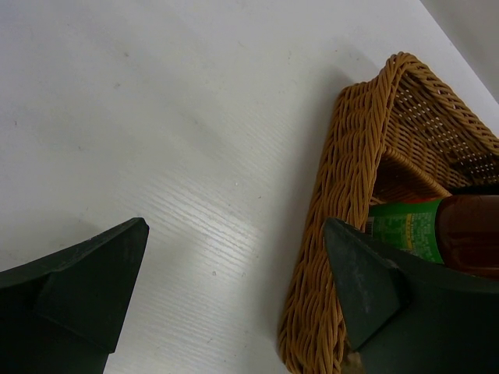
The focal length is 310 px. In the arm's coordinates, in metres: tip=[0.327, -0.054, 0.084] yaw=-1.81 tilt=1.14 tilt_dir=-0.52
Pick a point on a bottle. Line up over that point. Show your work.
Bottle: at (451, 231)
Going straight down, the gripper lands at: (183, 232)
Offset right in the image ≈ 0.141 m
Offset up in the image ≈ -0.002 m
Image right, in the arm's axes = (cos(yaw), sin(yaw)) = (cos(-1.81), sin(-1.81)) = (-0.237, -0.972)
Image up, in the arm's axes = (-sin(yaw), cos(yaw)) = (0.972, -0.237)
Move = offset right × image right + offset up × image up = 0.141 × (-0.237, -0.972) + (-0.002) × (0.972, -0.237) = (-0.035, -0.137) m
New position = tip + move = (0.327, -0.054) + (-0.035, -0.137) = (0.292, -0.191) m
Length of the move = √((-0.035)² + (-0.137)²) = 0.141 m
Lined up already (within 0.02 m)? 0.141 ≥ 0.02, so no
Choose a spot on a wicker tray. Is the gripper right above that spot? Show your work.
Wicker tray: at (404, 140)
Going straight down, the gripper lands at: (183, 232)
Offset right in the image ≈ 0.242 m
Offset up in the image ≈ 0.104 m
Image right, in the arm's axes = (cos(yaw), sin(yaw)) = (cos(-1.81), sin(-1.81)) = (-0.237, -0.972)
Image up, in the arm's axes = (-sin(yaw), cos(yaw)) = (0.972, -0.237)
Move = offset right × image right + offset up × image up = 0.242 × (-0.237, -0.972) + 0.104 × (0.972, -0.237) = (0.044, -0.260) m
New position = tip + move = (0.327, -0.054) + (0.044, -0.260) = (0.371, -0.314) m
Length of the move = √(0.044² + (-0.260)²) = 0.264 m
Lined up (within 0.02 m)? 0.264 ≥ 0.02, so no
